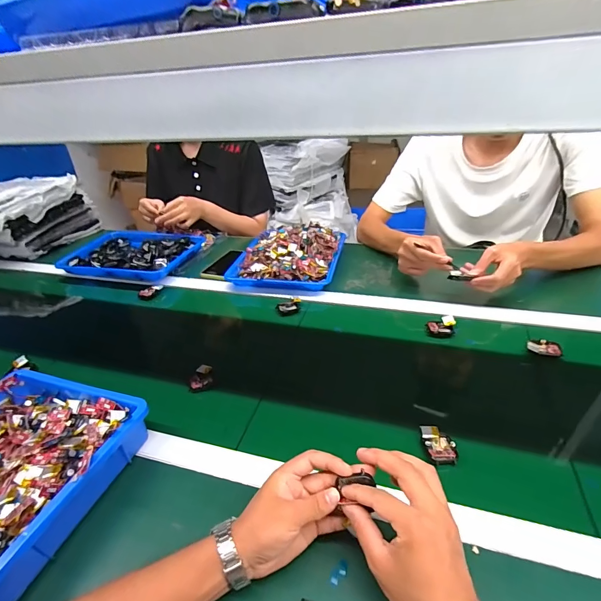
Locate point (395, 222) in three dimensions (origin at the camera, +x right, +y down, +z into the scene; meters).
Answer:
(0.543, -0.420, 2.182)

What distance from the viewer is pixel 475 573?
0.323 m

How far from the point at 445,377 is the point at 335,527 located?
33.82 inches

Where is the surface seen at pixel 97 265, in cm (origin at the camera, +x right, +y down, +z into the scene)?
(-49.8, -7.8, 89.8)

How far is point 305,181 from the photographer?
1.611m

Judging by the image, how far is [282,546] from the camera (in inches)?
11.80

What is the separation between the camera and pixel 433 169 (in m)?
0.966

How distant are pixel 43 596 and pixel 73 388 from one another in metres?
0.269

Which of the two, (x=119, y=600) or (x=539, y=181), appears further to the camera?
(x=539, y=181)

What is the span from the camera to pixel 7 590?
0.292m

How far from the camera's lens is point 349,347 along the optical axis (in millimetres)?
1360

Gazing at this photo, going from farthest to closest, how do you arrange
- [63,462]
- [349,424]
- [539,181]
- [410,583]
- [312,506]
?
[539,181], [349,424], [63,462], [312,506], [410,583]

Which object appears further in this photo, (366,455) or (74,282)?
(74,282)

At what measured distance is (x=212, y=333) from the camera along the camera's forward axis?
1.470 m

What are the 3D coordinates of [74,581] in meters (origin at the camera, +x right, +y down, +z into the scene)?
(-0.235, 0.292, 0.332)

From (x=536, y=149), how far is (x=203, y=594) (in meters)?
1.013

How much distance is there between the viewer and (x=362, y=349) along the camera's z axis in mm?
1362

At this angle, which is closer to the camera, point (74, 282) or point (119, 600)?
point (119, 600)

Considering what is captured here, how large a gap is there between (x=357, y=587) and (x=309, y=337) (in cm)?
100.4

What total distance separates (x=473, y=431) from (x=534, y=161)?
0.711 metres

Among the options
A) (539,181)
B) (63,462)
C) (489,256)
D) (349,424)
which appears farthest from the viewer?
(539,181)

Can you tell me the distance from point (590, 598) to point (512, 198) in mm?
836

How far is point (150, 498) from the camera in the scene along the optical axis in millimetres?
405
